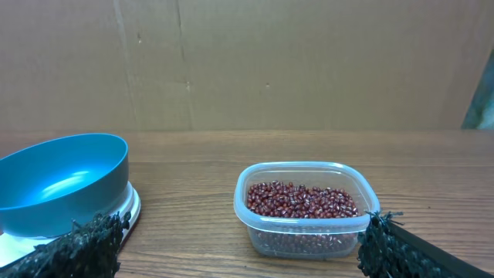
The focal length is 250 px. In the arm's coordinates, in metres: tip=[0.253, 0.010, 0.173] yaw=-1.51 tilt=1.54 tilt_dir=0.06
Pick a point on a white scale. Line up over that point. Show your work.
White scale: pixel (16, 245)
Going straight down, the gripper lands: below the picture
Error right in the picture: about -0.268 m
Error up in the picture: about 0.131 m
Picture right, in the arm's axes = (cos(yaw), sin(yaw)) = (cos(-1.51), sin(-1.51)) = (0.061, -0.998)
Picture up, in the arm's axes = (-sin(yaw), cos(yaw)) = (0.998, 0.061)
Move = error right * picture right + error up * picture up = -0.268 * (0.061, -0.998) + 0.131 * (0.998, 0.061) = (0.114, 0.275) m
Target = tip + move = (0.253, 0.010) + (0.114, 0.275) = (0.367, 0.285) m
Length of the move = sqrt(0.114^2 + 0.275^2) = 0.298 m
Lined up already (within 0.02 m)? 0.298 >= 0.02, so no
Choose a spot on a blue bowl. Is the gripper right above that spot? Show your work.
Blue bowl: pixel (64, 177)
Going straight down, the gripper lands: below the picture
Error right in the picture: about -0.276 m
Error up in the picture: about 0.238 m
Picture right, in the arm's axes = (cos(yaw), sin(yaw)) = (cos(-1.51), sin(-1.51)) = (0.061, -0.998)
Picture up, in the arm's axes = (-sin(yaw), cos(yaw)) = (0.998, 0.061)
Move = error right * picture right + error up * picture up = -0.276 * (0.061, -0.998) + 0.238 * (0.998, 0.061) = (0.221, 0.290) m
Target = tip + move = (0.253, 0.010) + (0.221, 0.290) = (0.474, 0.300) m
Length of the move = sqrt(0.221^2 + 0.290^2) = 0.365 m
Lined up (within 0.02 m)? 0.365 >= 0.02, so no
